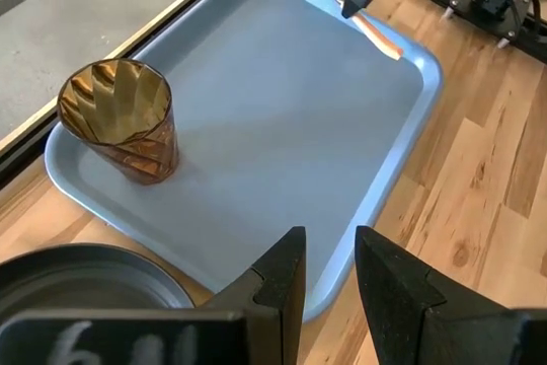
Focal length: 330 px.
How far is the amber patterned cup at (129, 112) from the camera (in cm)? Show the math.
Actual size ~ 8.7 cm
Endpoints: (98, 153), (160, 75)
Size in pixels = sqrt((160 - 98)**2 + (153 - 75)**2) = 100 px
Depth = focal length * actual size / size in pixels = 330 * 8.7 / 100 = 28.7 cm
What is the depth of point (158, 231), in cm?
34.9
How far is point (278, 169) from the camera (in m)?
0.402
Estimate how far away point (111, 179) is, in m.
0.362
